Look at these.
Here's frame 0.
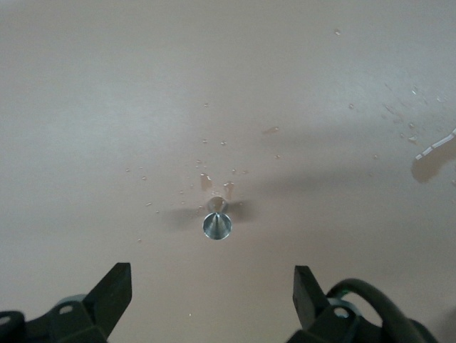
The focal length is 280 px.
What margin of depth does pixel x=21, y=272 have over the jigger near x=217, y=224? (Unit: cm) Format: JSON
{"estimate_cm": 11.6}
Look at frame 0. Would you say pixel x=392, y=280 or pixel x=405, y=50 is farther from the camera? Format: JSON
{"estimate": "pixel x=392, y=280"}
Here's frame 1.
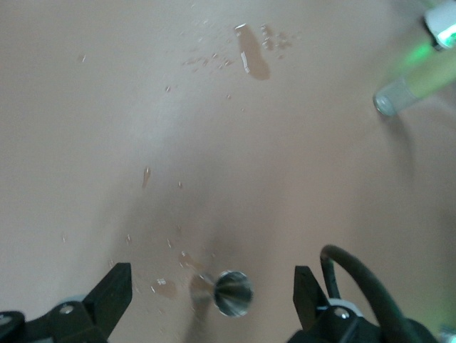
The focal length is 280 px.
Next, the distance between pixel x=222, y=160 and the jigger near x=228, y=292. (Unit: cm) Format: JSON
{"estimate_cm": 23.3}
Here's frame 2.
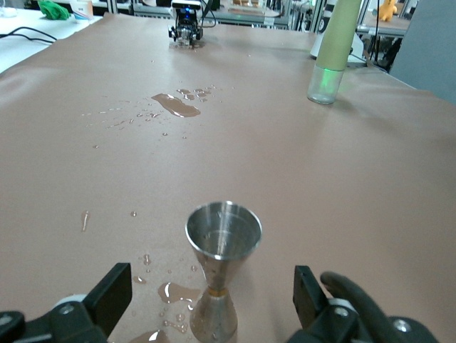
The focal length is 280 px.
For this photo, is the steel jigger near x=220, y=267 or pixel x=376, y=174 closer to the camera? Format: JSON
{"estimate": "steel jigger near x=220, y=267"}
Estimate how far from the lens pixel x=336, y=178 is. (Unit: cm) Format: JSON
{"estimate_cm": 43.7}
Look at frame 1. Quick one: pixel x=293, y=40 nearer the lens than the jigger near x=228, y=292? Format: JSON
{"estimate": false}
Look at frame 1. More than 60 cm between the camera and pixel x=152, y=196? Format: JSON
{"estimate": false}
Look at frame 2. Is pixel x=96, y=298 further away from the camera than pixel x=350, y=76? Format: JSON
{"estimate": false}
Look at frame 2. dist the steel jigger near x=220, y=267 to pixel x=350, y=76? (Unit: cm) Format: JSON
{"estimate_cm": 97.6}
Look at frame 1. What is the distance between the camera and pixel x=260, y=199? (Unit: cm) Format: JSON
{"estimate_cm": 49.0}
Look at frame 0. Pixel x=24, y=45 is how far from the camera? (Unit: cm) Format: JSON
{"estimate_cm": 50.2}
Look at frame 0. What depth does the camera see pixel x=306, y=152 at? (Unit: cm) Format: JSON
{"estimate_cm": 55.6}
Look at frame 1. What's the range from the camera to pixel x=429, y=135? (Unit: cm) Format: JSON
{"estimate_cm": 75.0}
